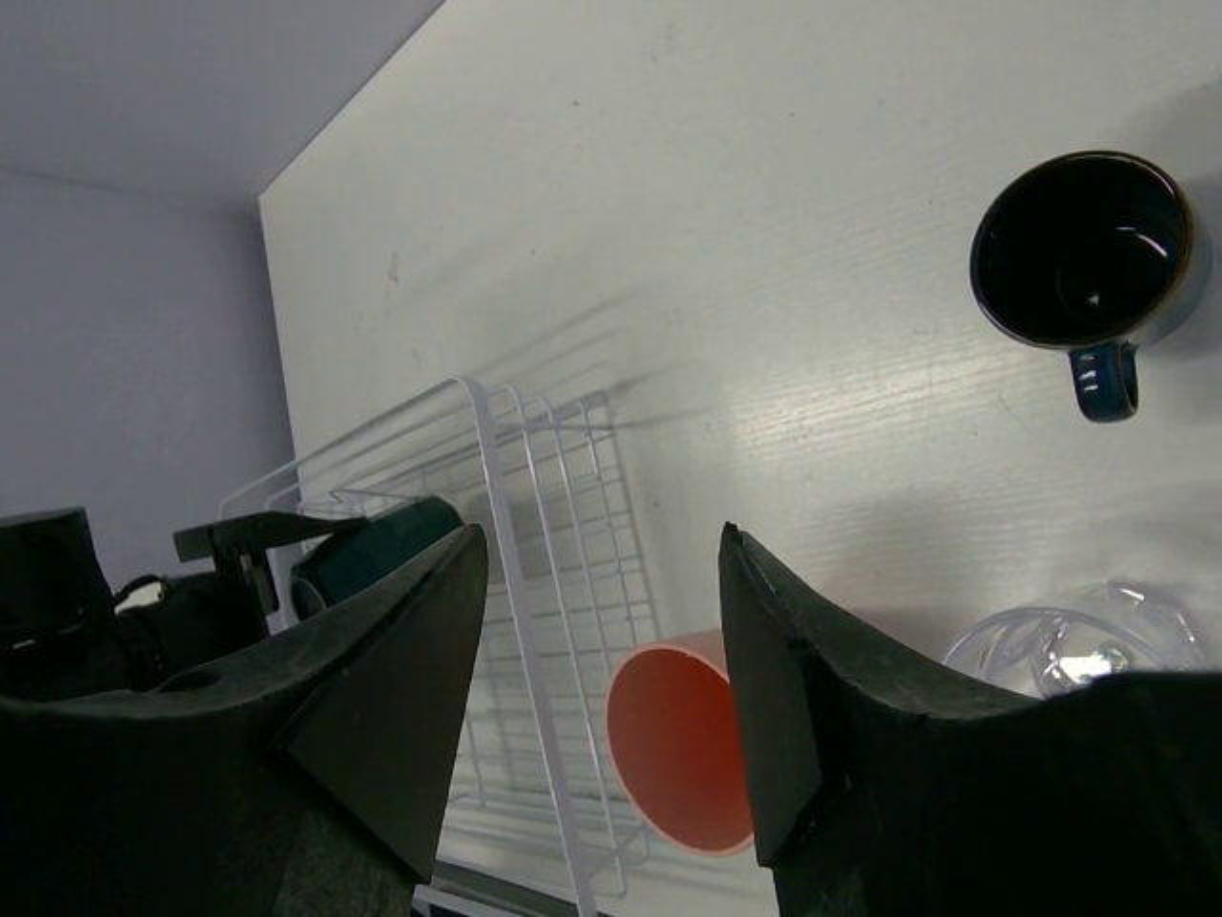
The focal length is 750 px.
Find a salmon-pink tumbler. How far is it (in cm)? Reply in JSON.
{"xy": [673, 721], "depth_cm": 34.8}
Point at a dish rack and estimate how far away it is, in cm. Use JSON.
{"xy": [583, 581], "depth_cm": 52.3}
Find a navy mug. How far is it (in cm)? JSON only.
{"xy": [1093, 253], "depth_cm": 29.7}
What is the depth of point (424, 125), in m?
0.61
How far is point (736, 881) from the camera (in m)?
0.45
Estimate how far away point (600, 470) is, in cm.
50.5
